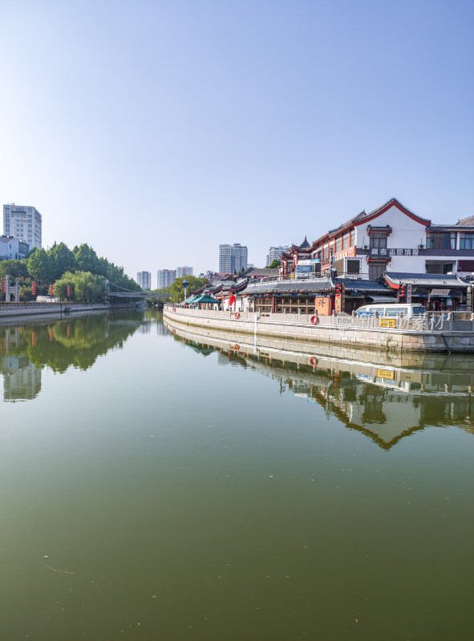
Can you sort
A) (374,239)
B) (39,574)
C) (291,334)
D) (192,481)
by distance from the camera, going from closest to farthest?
(39,574) → (192,481) → (291,334) → (374,239)

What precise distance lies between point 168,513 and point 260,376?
13.1 m

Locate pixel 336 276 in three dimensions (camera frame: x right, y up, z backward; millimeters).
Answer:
(10617, 4752, -40000)

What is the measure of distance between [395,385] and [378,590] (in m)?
14.2

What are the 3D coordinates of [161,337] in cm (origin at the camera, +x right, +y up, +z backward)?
(-839, -192, -4172)

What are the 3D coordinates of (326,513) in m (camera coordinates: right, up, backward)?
(1.56, -3.38, -6.56)

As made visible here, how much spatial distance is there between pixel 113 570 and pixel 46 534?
5.24 ft

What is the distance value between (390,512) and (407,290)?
33440 mm

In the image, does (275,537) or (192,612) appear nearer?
(192,612)

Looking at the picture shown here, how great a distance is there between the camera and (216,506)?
22.2 feet

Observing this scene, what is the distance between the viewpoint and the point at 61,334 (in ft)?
135

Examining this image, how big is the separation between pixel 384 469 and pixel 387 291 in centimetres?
3143

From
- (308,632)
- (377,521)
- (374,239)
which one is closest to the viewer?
(308,632)

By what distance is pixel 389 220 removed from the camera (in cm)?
4112

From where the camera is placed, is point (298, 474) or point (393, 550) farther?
point (298, 474)

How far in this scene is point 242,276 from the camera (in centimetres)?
6938

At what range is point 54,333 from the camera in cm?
4178

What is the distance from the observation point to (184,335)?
148 feet

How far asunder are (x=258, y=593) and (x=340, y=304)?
3404 centimetres

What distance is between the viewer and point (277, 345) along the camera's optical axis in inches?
1278

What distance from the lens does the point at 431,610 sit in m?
4.52

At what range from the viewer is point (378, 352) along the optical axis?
86.5 ft

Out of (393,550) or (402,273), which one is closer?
(393,550)
